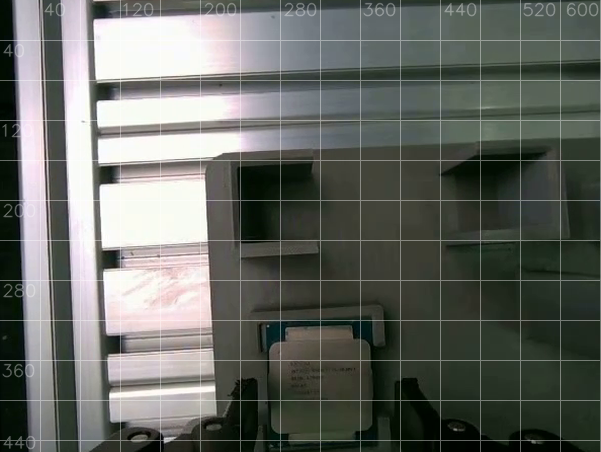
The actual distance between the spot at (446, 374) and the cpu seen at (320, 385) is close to 6.2 centimeters.
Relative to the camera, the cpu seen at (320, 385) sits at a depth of 16.4 centimeters.
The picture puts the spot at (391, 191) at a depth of 18.6 centimeters.
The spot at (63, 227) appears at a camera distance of 18.8 centimeters.
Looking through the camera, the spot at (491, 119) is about 19.6 centimeters away.
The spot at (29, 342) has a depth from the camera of 18.3 centimeters.
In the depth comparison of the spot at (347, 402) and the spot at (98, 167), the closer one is the spot at (347, 402).
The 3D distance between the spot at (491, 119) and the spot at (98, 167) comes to 19.1 centimeters.
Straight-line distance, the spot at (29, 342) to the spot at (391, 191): 18.1 centimeters.
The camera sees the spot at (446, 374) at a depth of 18.2 centimeters.
